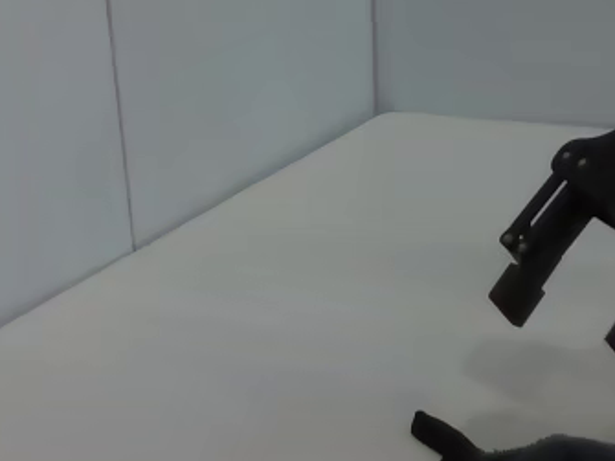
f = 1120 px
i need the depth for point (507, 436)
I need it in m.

Approximately 0.532 m.

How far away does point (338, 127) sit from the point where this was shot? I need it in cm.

Approximately 101.0 cm.

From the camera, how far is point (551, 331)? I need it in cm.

Approximately 63.2 cm.

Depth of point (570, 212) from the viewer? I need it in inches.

Approximately 19.1 in.

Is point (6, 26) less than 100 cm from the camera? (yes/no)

Yes.

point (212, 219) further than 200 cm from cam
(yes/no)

No.

